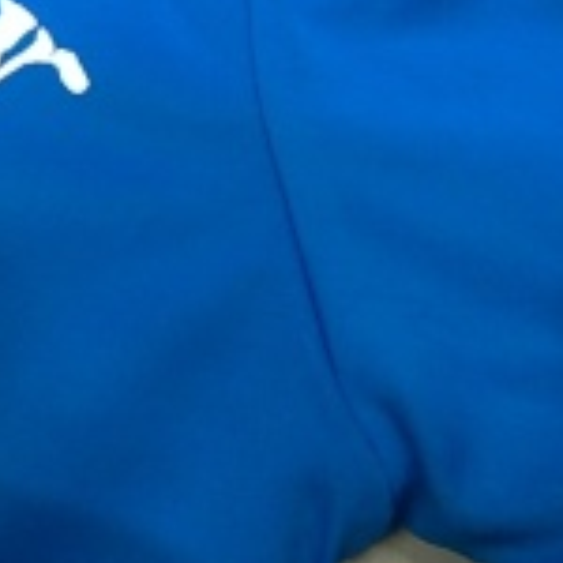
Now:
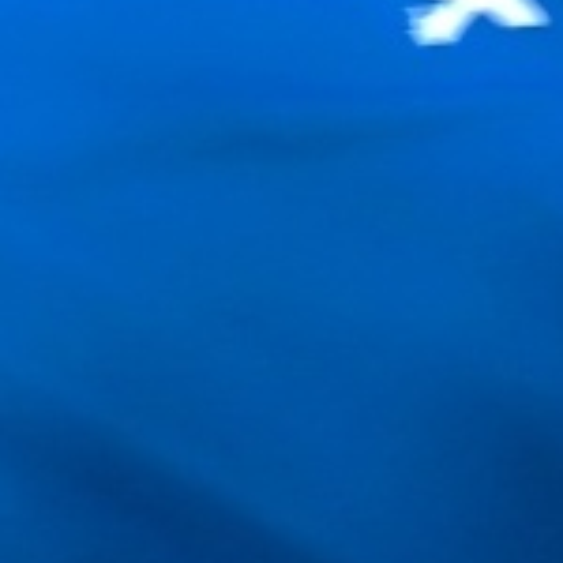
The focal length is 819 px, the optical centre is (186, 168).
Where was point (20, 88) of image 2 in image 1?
out of view
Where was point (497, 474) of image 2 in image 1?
out of view
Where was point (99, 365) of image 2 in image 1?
out of view
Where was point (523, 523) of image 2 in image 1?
out of view
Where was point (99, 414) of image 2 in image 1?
out of view
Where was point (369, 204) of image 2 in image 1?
out of view
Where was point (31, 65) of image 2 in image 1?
out of view
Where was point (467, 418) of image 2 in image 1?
out of view
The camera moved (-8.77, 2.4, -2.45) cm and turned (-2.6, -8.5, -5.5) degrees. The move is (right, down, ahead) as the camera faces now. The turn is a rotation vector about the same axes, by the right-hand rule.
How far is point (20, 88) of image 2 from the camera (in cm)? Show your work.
In image 1: out of view, so can't triangulate
Depth ~ 14.7 cm
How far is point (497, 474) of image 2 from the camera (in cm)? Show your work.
In image 1: out of view, so can't triangulate
Depth ~ 11.3 cm
